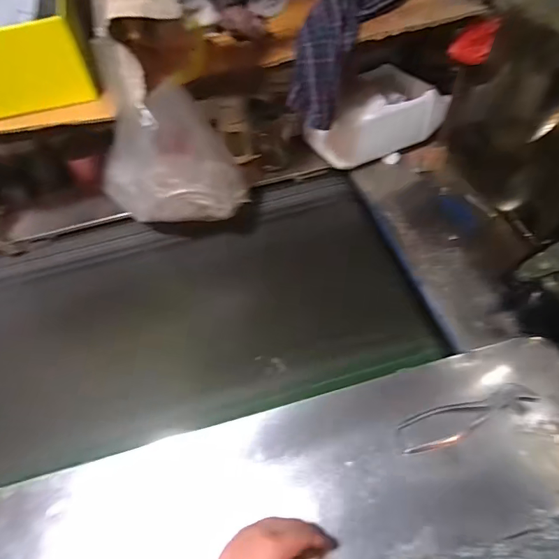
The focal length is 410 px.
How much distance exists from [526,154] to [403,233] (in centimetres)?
26.9

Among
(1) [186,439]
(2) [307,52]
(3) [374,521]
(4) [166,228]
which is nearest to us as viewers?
(3) [374,521]

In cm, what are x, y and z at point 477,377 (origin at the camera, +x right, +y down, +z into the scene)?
(28.1, 13.9, 58.2)

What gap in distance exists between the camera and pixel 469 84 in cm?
81.2

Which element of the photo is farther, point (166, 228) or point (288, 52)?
point (166, 228)

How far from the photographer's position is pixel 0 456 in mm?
620

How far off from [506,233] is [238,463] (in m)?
0.686

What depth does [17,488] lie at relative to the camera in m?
0.532

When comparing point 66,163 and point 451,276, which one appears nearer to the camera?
point 451,276

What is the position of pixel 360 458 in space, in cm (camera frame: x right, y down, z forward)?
(10.7, 23.7, 54.5)

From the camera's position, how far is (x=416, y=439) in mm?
544

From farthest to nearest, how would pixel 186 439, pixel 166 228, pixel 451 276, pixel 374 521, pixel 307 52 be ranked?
pixel 166 228 → pixel 451 276 → pixel 307 52 → pixel 186 439 → pixel 374 521

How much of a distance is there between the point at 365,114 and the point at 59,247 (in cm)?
66.2

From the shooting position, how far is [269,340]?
2.839ft

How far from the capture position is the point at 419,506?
500mm

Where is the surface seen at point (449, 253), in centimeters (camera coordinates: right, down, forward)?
(30.5, -4.6, 73.4)

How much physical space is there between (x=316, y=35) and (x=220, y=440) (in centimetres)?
62.0

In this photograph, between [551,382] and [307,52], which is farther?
[307,52]

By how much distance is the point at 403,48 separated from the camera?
0.911 meters

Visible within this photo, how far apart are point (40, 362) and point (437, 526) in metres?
0.663

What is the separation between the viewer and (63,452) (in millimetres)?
641

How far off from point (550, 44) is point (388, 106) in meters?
0.272

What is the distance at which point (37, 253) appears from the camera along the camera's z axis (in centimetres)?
81.4
